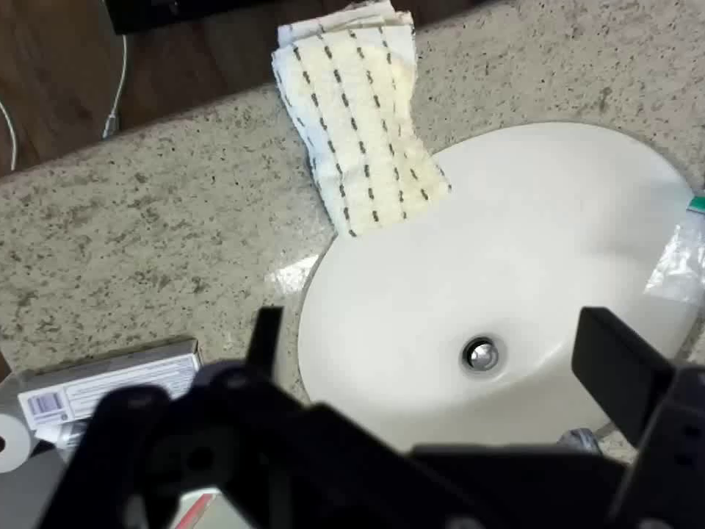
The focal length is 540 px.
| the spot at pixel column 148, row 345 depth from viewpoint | 18 inches |
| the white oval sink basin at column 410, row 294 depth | 20 inches |
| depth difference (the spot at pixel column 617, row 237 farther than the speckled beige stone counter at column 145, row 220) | 4 inches |
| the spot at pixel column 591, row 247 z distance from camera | 20 inches |
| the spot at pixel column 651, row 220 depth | 21 inches |
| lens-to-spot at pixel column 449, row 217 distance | 19 inches |
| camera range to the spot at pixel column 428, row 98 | 18 inches |
